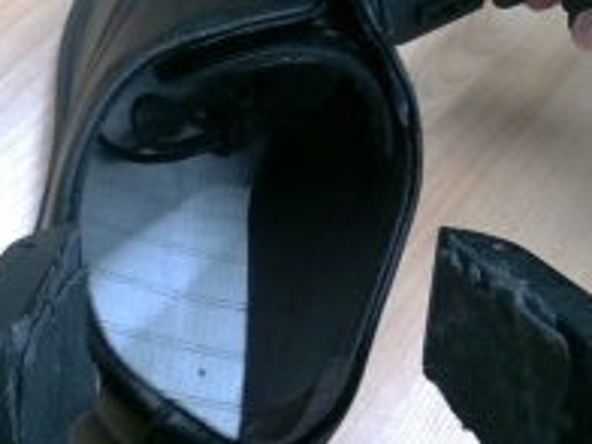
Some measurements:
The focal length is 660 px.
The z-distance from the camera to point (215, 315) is 22.1 cm.
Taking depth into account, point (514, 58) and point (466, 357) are 29.5 cm apart.
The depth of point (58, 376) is 8.3 cm.
